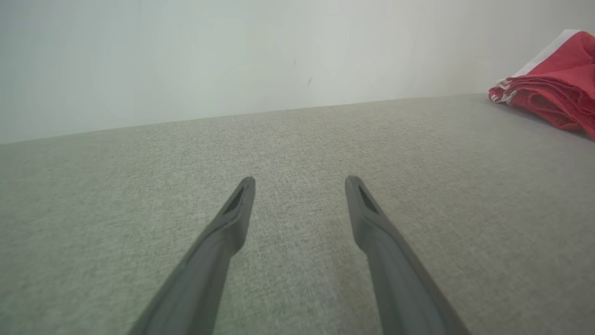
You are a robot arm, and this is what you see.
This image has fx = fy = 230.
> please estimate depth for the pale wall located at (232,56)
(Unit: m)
Around 0.384 metres.
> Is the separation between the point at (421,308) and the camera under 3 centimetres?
No.
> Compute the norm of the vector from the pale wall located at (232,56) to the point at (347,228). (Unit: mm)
Around 381 millimetres.
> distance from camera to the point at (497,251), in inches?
Around 4.5 inches.
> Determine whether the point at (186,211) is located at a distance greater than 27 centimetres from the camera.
No.
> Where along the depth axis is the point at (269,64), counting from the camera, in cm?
Around 41.3 centimetres.
